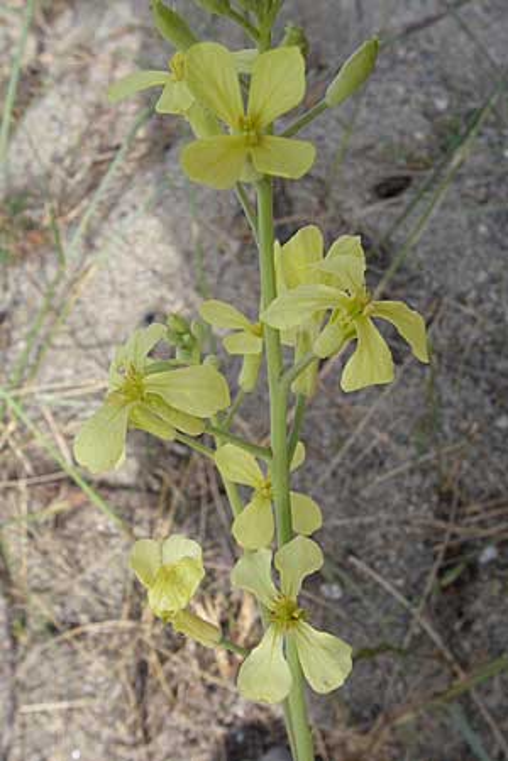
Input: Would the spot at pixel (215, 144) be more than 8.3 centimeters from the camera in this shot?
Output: Yes.
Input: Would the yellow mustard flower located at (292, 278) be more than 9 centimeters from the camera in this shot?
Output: Yes.
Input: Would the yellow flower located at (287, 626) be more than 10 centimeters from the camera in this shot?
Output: Yes.
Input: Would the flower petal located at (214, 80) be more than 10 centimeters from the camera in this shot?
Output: Yes.
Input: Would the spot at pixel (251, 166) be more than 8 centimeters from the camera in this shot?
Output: Yes.
